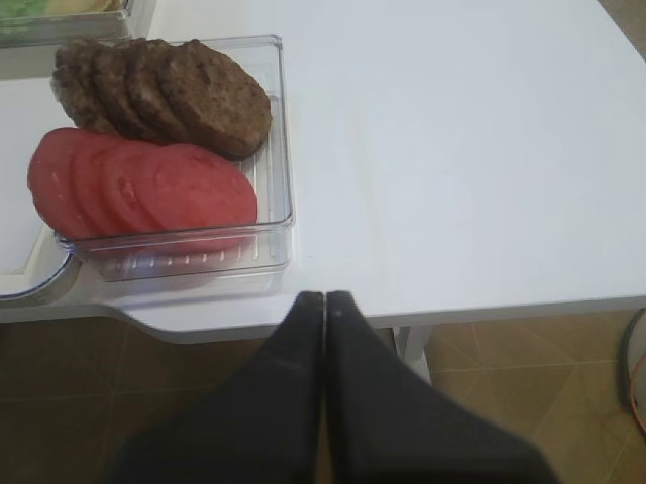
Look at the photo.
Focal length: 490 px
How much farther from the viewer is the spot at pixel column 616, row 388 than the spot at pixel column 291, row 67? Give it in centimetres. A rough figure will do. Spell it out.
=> sixty-two centimetres
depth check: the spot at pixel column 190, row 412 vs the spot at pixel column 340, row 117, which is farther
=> the spot at pixel column 340, row 117
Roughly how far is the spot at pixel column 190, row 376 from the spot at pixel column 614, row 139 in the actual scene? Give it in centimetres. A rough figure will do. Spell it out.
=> ninety-eight centimetres
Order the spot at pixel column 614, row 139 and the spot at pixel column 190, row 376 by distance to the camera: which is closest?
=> the spot at pixel column 614, row 139
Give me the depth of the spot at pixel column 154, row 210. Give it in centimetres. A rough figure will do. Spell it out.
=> twenty-nine centimetres
